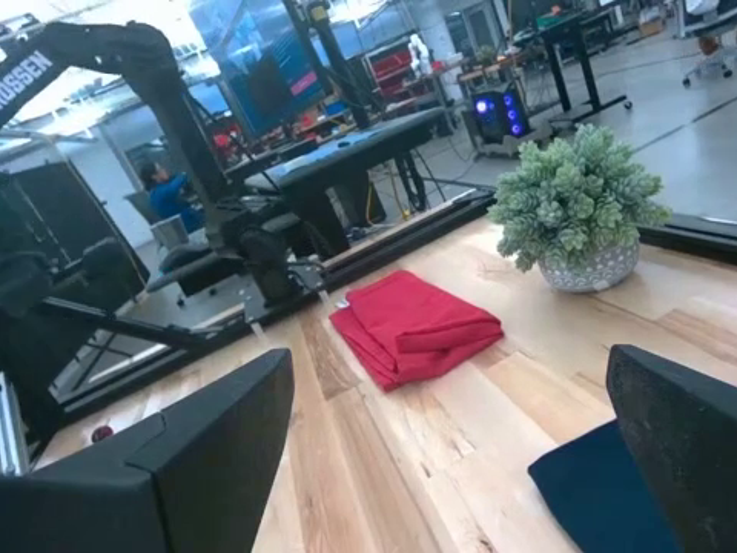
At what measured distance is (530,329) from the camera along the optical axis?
0.449 metres

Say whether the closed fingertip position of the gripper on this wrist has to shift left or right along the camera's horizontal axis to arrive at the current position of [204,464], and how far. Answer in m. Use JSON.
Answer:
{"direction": "left", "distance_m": 0.041}

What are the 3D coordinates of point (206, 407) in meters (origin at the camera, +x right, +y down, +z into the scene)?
(-0.025, 0.020, 0.078)

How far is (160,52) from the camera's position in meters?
0.637

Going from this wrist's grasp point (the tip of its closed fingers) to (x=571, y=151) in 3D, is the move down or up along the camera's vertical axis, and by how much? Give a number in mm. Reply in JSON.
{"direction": "up", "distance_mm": 125}

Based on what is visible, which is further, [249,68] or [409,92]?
[409,92]

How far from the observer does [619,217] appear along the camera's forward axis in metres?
0.387

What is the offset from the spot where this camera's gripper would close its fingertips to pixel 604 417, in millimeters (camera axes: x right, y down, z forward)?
(138, 74, 211)

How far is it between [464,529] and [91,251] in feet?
1.757

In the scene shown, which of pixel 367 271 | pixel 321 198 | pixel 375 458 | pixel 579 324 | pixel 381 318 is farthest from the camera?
pixel 321 198

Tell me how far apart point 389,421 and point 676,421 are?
353 mm

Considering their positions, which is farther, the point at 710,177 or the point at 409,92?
the point at 409,92

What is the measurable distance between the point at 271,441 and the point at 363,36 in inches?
178.94

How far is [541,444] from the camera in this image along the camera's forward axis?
322 mm

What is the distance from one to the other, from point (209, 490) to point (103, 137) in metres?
4.574

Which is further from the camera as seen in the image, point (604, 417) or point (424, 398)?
point (424, 398)

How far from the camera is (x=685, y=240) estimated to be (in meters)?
0.444

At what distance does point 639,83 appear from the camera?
4.858 m

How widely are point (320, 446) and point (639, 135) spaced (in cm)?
389.9

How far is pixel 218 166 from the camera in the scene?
701 mm

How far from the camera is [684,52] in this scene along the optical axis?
4952mm

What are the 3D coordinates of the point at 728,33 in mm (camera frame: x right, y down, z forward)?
(3186, -2158, 4163)

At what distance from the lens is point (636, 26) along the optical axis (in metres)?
4.858

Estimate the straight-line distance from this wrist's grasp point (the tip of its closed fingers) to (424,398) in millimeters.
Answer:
329

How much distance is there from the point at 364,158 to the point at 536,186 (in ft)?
2.690

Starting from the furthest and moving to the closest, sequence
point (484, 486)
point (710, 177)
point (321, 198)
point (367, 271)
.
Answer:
1. point (710, 177)
2. point (321, 198)
3. point (367, 271)
4. point (484, 486)

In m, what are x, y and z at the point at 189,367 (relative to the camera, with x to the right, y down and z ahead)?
(-0.256, 0.131, 0.733)
